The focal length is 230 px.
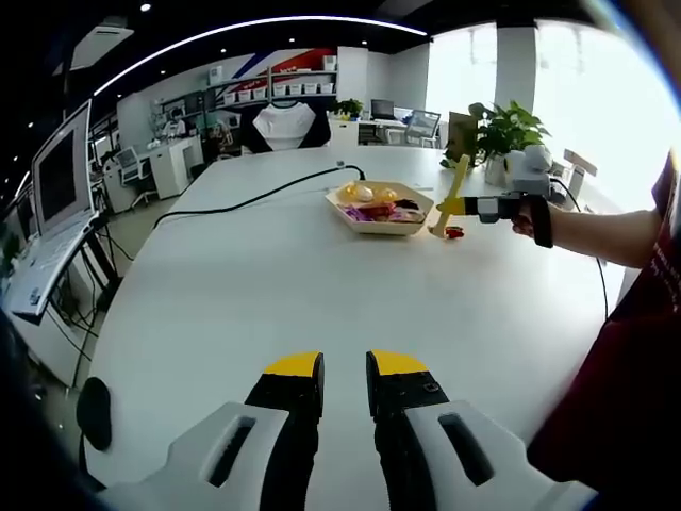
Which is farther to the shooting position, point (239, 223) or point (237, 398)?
point (239, 223)

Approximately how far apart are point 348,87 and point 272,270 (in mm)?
4990

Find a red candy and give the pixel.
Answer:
(454,231)

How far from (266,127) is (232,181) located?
52.7 centimetres

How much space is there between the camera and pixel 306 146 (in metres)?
1.027

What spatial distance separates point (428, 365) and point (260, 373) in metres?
0.166

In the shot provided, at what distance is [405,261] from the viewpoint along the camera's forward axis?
327 mm

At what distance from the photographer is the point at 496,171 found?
66.9 centimetres

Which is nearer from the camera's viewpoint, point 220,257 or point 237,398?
point 237,398

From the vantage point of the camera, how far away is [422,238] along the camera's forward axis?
37.7cm

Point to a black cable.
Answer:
[252,200]

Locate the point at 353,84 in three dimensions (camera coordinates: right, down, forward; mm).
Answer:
(141, -3594, 3800)

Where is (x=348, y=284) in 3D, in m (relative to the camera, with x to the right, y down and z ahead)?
(0.002, 0.041, 0.286)

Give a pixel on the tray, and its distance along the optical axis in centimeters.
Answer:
(376, 226), 35.7 centimeters

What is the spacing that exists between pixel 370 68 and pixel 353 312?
5.392m

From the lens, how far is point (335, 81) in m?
3.691

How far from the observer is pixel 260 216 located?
0.426 meters

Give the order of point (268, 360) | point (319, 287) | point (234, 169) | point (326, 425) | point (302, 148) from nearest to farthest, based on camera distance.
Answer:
point (326, 425) < point (268, 360) < point (319, 287) < point (234, 169) < point (302, 148)

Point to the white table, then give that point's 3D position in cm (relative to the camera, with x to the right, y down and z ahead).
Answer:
(277, 287), at (-9.0, 4.5, 27.6)

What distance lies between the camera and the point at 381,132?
2.941 meters

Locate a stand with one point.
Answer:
[110,259]

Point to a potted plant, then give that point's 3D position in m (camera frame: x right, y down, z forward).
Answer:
(501, 130), at (0.585, -0.464, 0.602)

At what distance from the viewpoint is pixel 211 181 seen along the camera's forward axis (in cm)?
63.7
